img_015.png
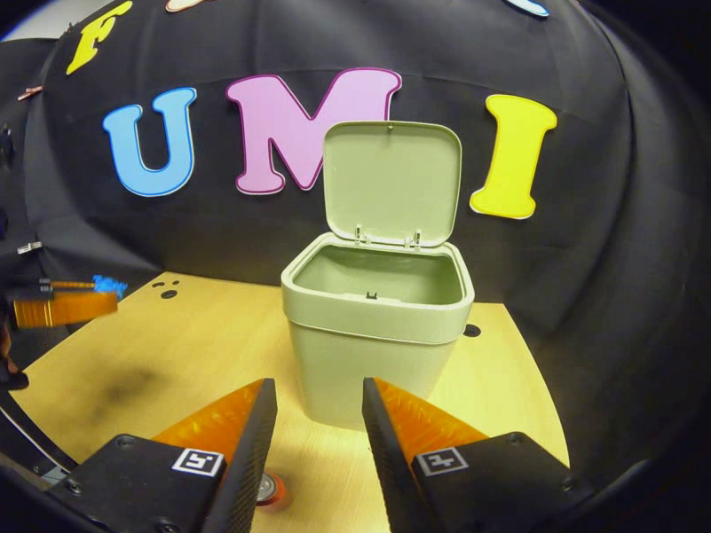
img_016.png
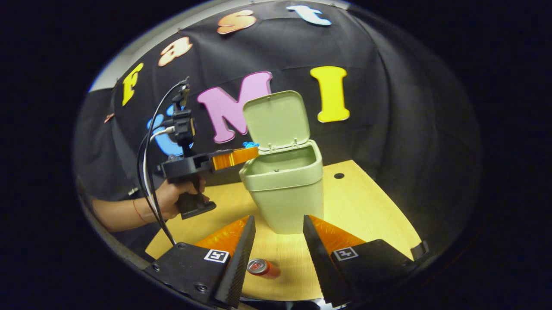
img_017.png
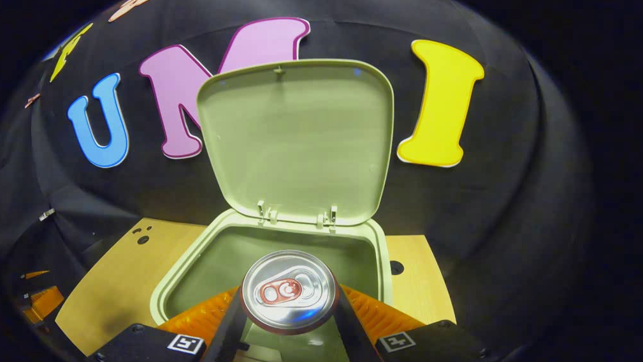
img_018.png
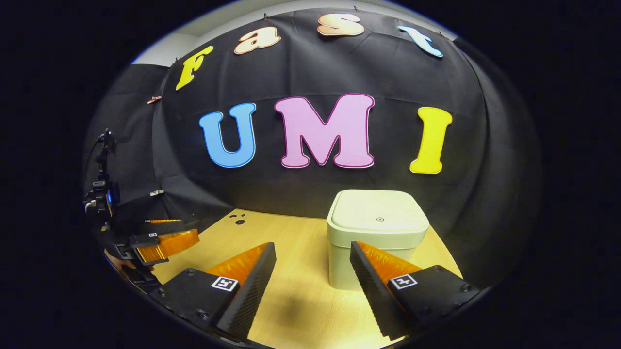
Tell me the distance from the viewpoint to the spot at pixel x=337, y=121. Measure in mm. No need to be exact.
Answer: 490 mm
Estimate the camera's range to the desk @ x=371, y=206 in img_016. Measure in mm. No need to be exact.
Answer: 375 mm
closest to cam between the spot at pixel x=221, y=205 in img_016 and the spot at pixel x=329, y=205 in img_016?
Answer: the spot at pixel x=329, y=205 in img_016
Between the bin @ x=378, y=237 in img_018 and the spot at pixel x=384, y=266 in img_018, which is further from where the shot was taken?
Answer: the bin @ x=378, y=237 in img_018
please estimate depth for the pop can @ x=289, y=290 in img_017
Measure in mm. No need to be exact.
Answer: 104 mm
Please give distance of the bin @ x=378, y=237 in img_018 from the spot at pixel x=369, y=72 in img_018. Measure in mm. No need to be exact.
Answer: 563 mm
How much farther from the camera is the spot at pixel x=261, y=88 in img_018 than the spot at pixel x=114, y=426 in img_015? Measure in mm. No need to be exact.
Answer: 202 mm
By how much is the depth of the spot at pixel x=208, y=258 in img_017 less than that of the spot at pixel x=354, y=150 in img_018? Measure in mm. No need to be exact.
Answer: 326 mm
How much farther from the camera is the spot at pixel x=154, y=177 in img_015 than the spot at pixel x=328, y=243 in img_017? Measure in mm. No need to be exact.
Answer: 288 mm
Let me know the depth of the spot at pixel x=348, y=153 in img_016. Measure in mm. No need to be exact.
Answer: 690 mm
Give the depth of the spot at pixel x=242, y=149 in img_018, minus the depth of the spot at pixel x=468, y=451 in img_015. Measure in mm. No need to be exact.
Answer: 524 mm
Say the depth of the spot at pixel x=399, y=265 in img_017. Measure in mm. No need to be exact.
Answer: 459 mm
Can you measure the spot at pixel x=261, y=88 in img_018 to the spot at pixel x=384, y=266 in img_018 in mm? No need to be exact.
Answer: 655 mm
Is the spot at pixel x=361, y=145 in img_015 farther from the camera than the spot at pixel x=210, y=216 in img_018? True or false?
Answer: false
